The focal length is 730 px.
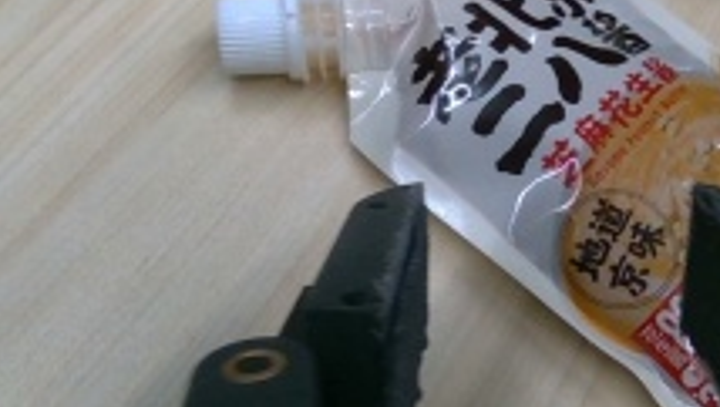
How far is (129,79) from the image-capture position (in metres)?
0.175

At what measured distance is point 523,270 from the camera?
15.0cm

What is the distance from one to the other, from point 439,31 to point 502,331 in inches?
2.66

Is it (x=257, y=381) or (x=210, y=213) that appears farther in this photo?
(x=210, y=213)

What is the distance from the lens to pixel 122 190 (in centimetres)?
16.4

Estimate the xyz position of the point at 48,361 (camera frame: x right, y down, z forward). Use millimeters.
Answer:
(-56, 29, 148)

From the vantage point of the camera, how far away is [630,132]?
15.0 centimetres

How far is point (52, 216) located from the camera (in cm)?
16.0

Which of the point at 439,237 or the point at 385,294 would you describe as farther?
the point at 439,237

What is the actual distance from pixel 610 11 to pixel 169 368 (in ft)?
0.427

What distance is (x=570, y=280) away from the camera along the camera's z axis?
0.145 metres

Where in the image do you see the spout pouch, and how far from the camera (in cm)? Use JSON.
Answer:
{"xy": [573, 112], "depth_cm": 15.2}

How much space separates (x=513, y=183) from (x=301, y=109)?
53 millimetres

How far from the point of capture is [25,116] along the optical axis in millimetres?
170

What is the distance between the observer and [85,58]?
17.7 centimetres

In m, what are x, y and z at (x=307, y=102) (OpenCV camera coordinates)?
(-0.011, -0.023, 0.174)

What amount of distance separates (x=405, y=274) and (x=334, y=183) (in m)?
0.079

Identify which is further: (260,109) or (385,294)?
(260,109)
